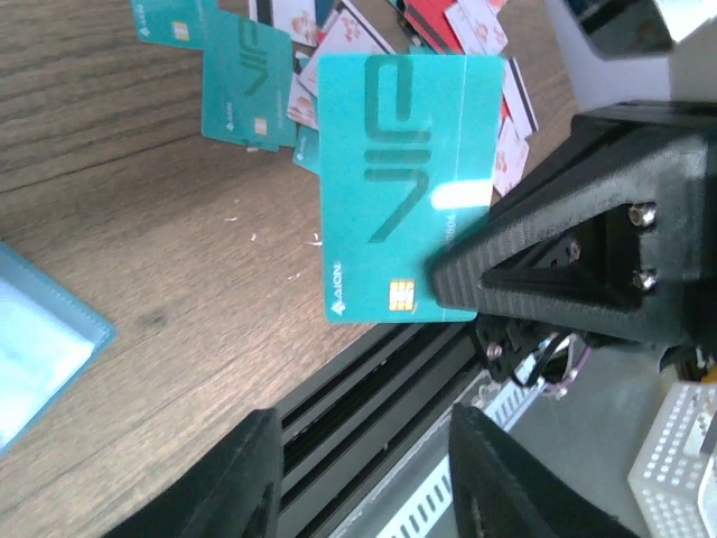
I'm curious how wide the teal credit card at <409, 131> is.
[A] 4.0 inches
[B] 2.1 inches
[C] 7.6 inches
[B]
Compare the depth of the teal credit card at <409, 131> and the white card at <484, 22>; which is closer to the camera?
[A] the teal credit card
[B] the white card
[A]
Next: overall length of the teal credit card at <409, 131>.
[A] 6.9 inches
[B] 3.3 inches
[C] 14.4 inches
[B]
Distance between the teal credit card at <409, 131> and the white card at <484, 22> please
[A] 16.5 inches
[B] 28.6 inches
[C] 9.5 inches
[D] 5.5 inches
[A]
